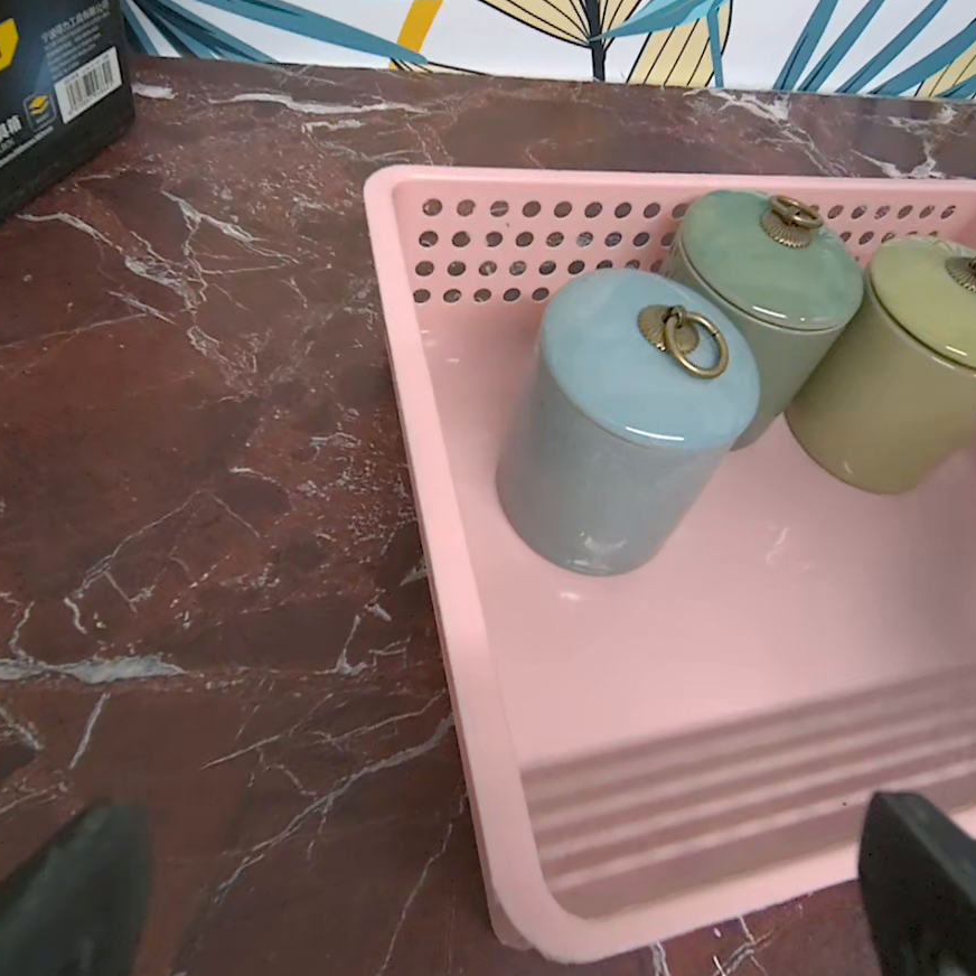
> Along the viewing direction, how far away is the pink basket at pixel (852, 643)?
I'd estimate 0.309 meters.
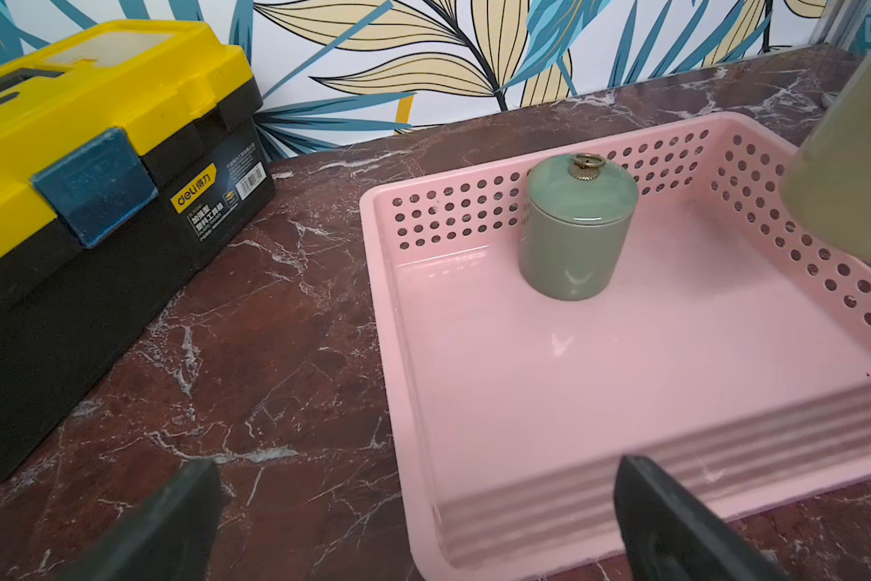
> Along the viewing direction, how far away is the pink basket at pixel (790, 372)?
I'd estimate 0.285 meters.
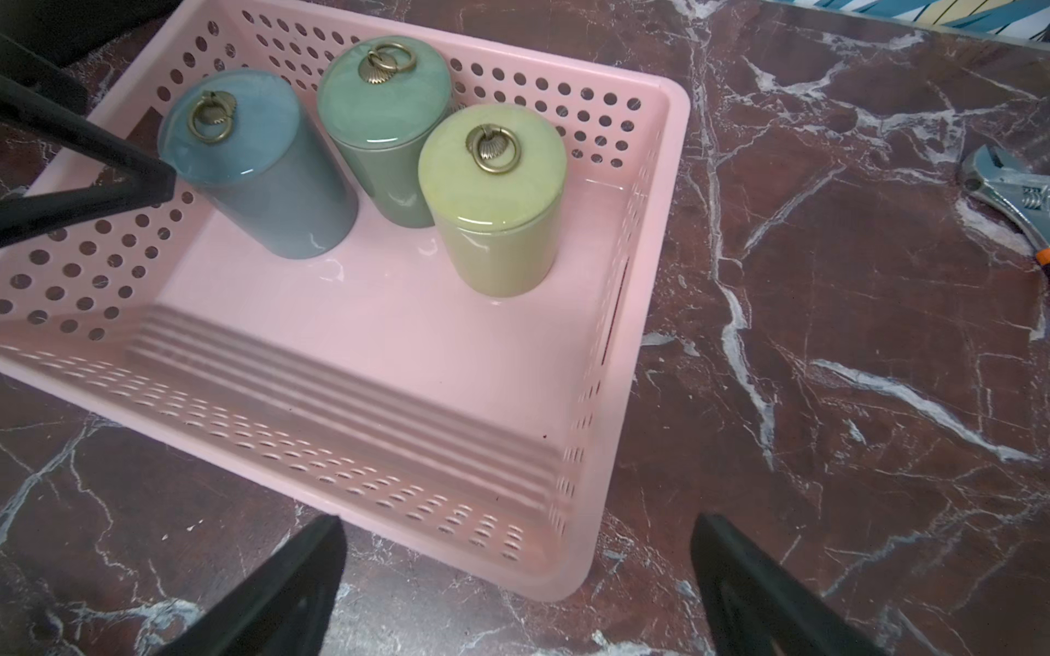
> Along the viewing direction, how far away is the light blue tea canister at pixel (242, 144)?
I'd estimate 0.199 meters.
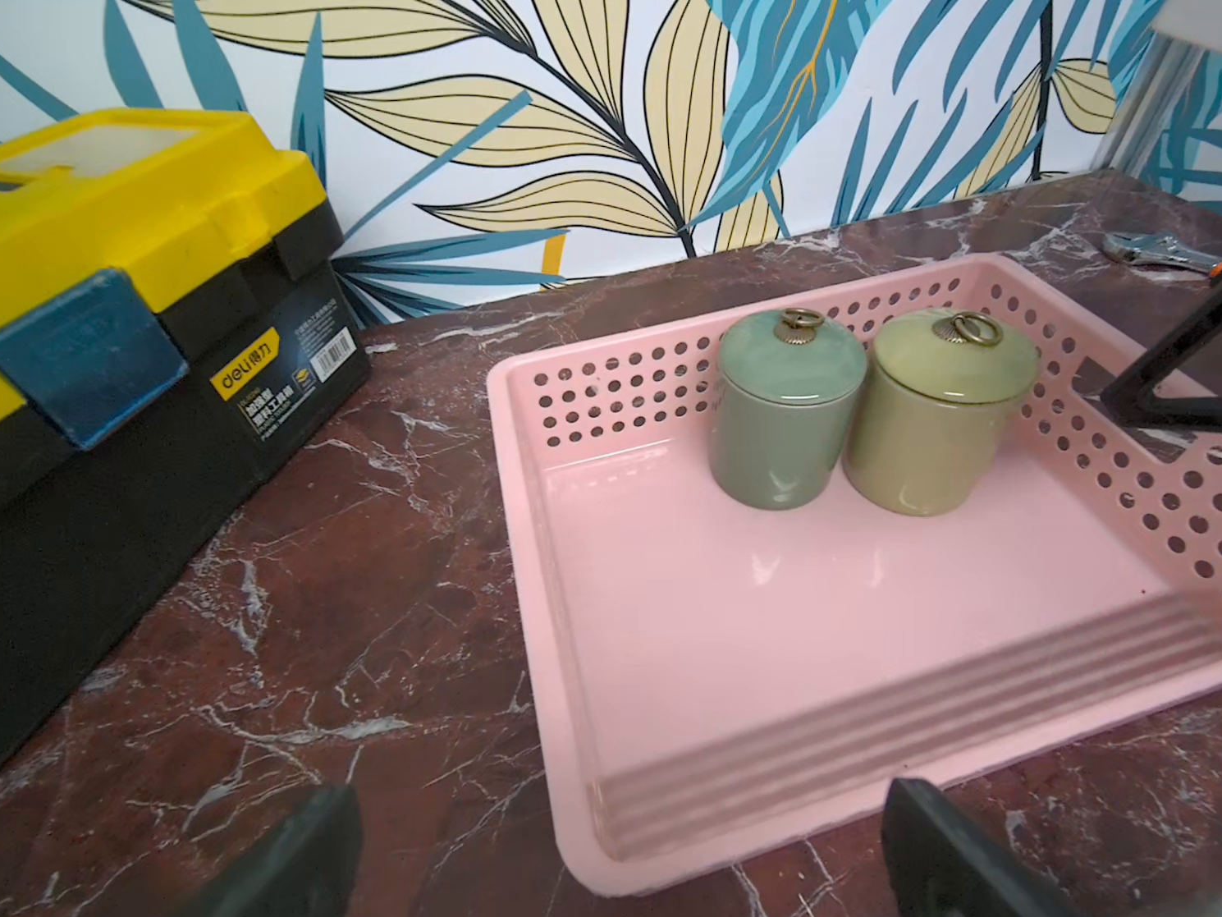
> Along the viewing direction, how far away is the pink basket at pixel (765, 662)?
I'd estimate 0.282 meters.
